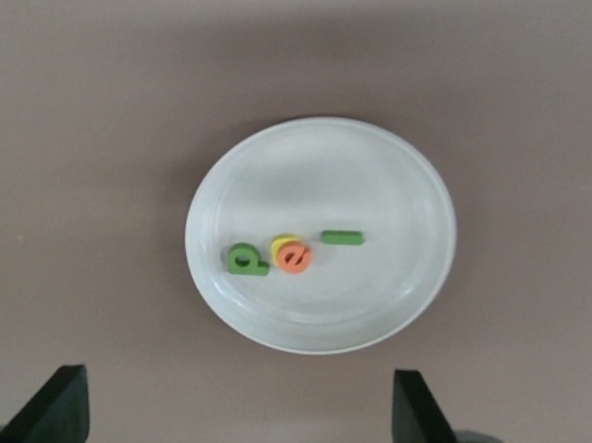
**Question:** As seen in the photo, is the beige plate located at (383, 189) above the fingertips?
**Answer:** yes

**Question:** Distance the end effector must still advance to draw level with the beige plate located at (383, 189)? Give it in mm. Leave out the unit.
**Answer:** 227

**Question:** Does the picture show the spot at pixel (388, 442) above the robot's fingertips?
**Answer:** no

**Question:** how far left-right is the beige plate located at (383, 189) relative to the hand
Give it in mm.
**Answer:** right: 91

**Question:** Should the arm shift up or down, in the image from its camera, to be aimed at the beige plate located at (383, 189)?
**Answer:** up

